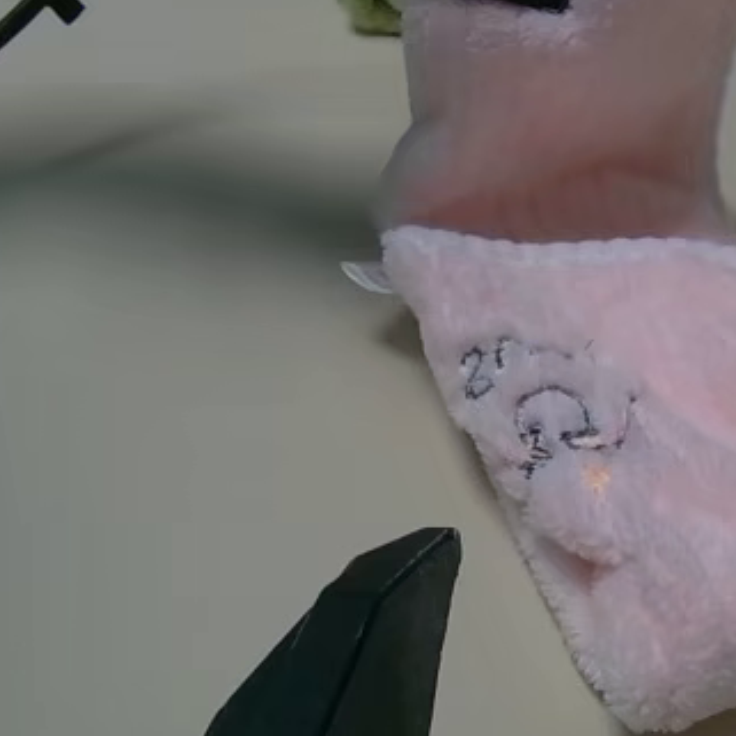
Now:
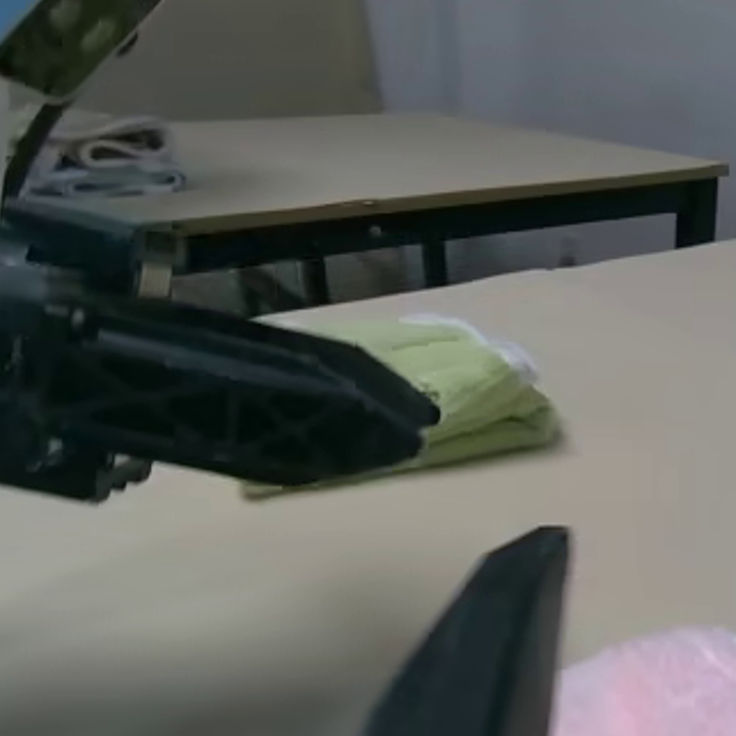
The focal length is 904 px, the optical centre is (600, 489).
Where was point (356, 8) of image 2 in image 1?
out of view
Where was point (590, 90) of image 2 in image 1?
out of view
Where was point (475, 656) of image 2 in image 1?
on the gripper
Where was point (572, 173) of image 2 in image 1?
out of view
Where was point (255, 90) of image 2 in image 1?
out of view
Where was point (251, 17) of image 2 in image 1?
out of view
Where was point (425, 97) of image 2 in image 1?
out of view
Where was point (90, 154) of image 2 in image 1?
out of view
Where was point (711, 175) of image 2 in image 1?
out of view
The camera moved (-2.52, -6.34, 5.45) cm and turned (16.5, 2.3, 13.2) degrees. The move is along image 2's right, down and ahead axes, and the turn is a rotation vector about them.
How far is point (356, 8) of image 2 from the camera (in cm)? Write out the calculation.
Match in image 1: out of view, so can't triangulate
Estimated depth: about 250.4 cm
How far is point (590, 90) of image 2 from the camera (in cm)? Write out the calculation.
Match in image 1: out of view, so can't triangulate
Estimated depth: about 192.6 cm
